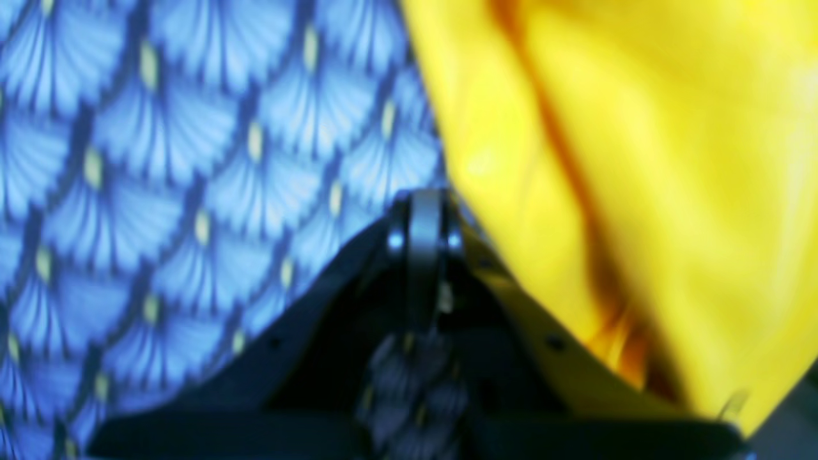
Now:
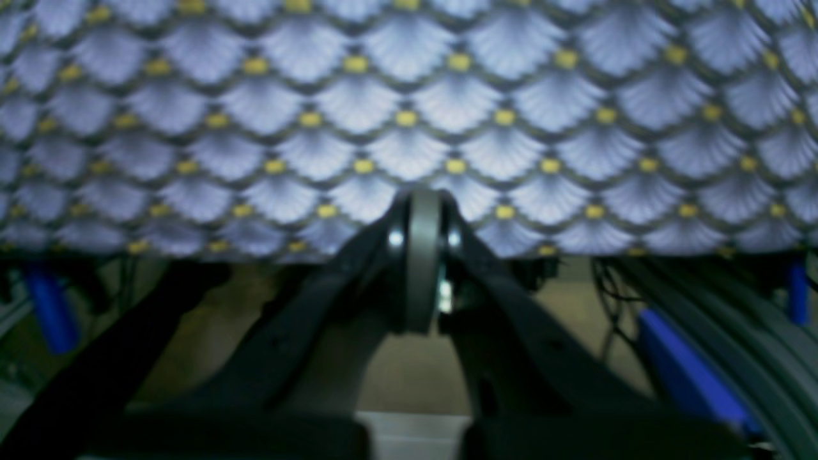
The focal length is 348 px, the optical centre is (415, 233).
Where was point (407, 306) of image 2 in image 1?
on the gripper
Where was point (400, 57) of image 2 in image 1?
out of view
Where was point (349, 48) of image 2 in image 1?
out of view
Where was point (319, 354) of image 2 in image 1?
on the gripper
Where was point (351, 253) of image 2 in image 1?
on the gripper
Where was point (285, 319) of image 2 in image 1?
on the gripper
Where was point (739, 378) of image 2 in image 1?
out of view
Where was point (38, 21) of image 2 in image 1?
out of view
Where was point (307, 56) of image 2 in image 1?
out of view
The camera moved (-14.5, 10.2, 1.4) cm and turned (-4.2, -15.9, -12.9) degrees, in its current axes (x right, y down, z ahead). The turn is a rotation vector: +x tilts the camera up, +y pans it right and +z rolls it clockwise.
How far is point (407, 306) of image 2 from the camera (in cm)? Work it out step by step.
In image 1: it moves with the camera, so can't triangulate
Depth ≈ 10.3 cm
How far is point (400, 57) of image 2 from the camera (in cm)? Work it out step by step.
In image 1: out of view, so can't triangulate
Depth ≈ 13.0 cm
